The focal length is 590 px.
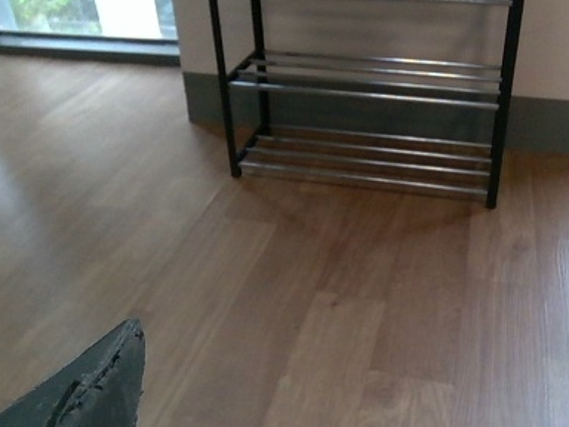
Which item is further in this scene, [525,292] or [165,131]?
[165,131]

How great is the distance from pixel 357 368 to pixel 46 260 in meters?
0.571

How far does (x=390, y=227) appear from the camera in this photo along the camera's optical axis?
1.027 metres

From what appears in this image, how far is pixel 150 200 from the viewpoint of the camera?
45.71 inches

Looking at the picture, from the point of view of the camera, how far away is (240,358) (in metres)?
0.815

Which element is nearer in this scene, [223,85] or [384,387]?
[384,387]

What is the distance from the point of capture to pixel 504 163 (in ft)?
3.853

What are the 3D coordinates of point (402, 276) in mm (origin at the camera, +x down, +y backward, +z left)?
(99, -920, -186)

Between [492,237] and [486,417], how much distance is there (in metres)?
0.369

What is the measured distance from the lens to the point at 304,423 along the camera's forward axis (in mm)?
720

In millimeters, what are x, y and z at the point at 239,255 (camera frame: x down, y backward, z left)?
(70, -998, 74)

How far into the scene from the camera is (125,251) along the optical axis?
1037mm

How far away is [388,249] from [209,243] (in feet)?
1.007

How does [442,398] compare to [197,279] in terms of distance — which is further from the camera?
[197,279]

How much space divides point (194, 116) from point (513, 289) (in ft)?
2.722

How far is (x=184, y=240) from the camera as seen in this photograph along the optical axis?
3.435 ft

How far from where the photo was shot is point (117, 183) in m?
1.230

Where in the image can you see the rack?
(371, 67)
